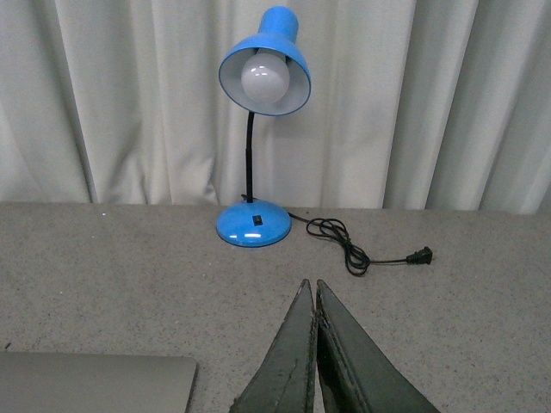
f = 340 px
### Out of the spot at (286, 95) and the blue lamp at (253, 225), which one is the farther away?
the blue lamp at (253, 225)

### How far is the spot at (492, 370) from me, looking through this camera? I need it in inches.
15.2 inches

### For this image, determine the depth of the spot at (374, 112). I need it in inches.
23.6 inches

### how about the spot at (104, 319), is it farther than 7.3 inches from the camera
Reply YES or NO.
YES

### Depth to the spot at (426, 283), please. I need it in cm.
50.7 centimetres

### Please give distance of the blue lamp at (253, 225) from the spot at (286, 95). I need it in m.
0.240 metres

